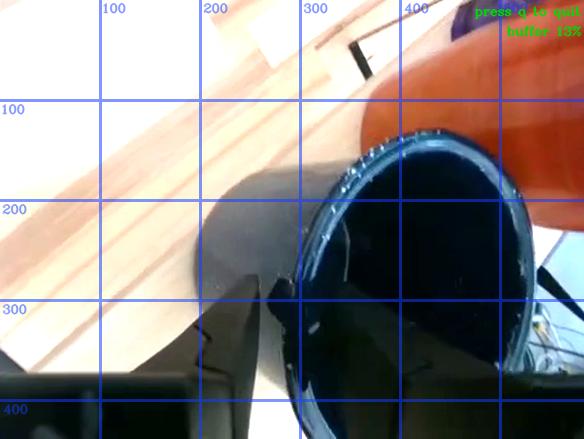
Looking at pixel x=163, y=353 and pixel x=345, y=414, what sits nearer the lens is pixel x=163, y=353.
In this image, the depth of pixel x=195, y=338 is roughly 0.07 meters.
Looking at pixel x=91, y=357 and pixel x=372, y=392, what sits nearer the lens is pixel x=372, y=392.
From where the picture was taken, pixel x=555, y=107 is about 0.13 meters away.
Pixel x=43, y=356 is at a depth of 0.26 meters.
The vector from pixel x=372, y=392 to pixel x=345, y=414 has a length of 0.02 meters.
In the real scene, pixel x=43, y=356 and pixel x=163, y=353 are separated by 0.26 meters, point to point.
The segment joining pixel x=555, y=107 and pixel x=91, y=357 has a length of 0.31 meters.
